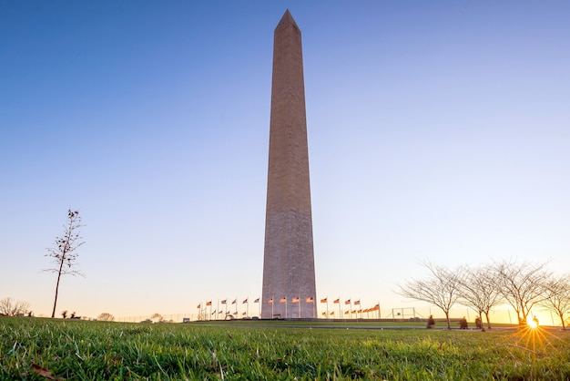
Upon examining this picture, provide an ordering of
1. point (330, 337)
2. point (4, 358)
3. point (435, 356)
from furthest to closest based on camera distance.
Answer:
point (330, 337), point (435, 356), point (4, 358)

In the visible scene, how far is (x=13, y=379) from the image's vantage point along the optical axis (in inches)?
99.9

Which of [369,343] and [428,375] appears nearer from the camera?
[428,375]

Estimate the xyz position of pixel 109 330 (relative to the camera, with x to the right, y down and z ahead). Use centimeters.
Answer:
(-289, 231, 616)

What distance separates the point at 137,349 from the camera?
3658 mm

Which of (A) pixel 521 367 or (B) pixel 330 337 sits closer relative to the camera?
(A) pixel 521 367

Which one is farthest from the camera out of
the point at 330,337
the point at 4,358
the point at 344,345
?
the point at 330,337

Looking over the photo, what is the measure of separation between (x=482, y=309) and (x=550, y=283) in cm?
1141

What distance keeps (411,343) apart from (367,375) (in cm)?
446

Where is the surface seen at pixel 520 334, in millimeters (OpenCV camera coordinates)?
(9391, 5758, 14898)

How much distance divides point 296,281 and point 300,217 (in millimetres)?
7310

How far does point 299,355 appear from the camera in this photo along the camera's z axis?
166 inches

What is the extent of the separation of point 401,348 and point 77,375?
13.6 feet

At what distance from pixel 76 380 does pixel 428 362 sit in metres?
3.58

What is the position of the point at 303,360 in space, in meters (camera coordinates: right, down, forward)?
(0.19, 1.75, 3.85)

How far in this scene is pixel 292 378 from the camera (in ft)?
9.26

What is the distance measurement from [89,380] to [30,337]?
2.53m

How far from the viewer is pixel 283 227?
42906 millimetres

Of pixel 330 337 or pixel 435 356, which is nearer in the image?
pixel 435 356

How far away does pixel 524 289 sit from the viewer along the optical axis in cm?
3378

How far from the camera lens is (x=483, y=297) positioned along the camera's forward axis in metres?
32.8

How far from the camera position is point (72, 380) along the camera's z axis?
264 centimetres

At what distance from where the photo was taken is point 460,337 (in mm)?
11586
